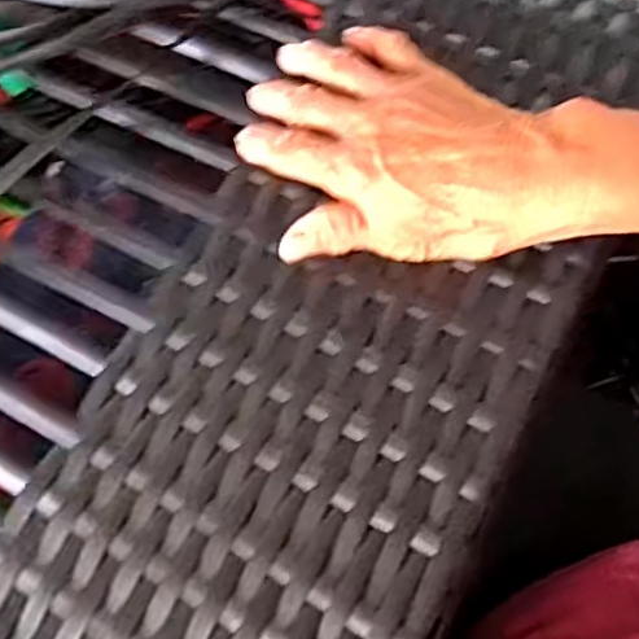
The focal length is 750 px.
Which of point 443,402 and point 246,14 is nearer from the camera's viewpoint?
point 443,402

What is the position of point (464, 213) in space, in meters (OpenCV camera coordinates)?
(0.057, -0.042, 0.287)

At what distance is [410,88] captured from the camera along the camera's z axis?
1.004ft

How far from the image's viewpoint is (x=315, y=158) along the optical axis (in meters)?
0.313

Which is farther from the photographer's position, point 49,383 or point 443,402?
point 49,383

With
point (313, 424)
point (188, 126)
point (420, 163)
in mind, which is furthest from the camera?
point (188, 126)

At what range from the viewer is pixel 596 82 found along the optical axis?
327 millimetres

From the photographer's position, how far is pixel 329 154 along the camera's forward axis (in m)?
0.310

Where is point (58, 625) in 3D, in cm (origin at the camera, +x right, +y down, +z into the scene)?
(-9.6, 11.3, 32.8)

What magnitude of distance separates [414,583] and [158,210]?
0.645ft

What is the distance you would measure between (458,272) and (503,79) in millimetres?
100

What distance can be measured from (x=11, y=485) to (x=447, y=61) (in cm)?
26.4

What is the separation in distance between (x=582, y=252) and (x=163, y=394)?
0.617 ft

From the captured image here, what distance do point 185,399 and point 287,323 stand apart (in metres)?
0.052

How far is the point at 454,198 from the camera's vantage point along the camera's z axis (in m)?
0.286

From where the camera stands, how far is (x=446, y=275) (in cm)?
32.2

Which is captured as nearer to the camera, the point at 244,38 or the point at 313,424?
the point at 313,424

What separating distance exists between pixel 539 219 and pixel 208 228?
0.155 metres

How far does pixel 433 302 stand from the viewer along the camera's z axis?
32.2 cm

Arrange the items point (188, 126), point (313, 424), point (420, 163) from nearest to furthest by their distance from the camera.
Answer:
point (420, 163)
point (313, 424)
point (188, 126)

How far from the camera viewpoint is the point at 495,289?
31.6 centimetres

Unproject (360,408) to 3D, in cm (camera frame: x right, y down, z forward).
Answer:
(1.8, 3.5, 31.9)

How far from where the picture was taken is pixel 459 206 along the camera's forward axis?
0.287m
